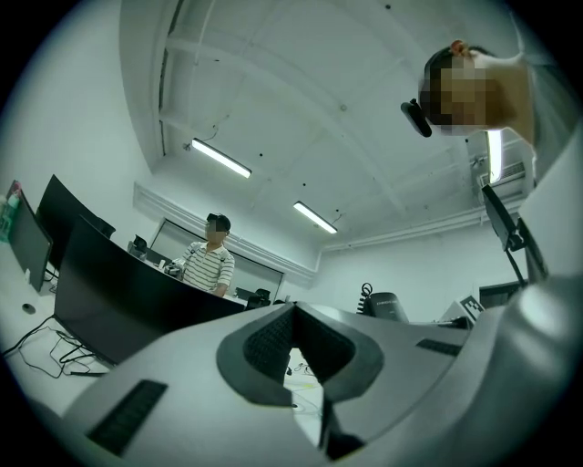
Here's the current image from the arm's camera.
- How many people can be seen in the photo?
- Two people
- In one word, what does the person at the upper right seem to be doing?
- Leaning
- What distance separates the striped shirt @ (210,260) from the camera? Report lengths in meters.
- ~1.07 m
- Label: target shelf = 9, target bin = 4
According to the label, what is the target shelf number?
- The target shelf number is 9.
- I need the actual distance from the surface at (362,206) to the striped shirt @ (210,260), not the on-screen one. Report lengths in meters.
- ~3.02 m
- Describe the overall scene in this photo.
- This is a wide fisheye view of a white-walled office or lab, with grey gripper jaws in the foreground. Dark monitors stand on a desk to the left, with someone standing behind them, and another person leans in at the upper right. Bright strip lights hang from the pale ceiling.
- What depth would a depth sensor at the camera report for the surface at (402,278)? Report lengths in meters.
- ~2.25 m
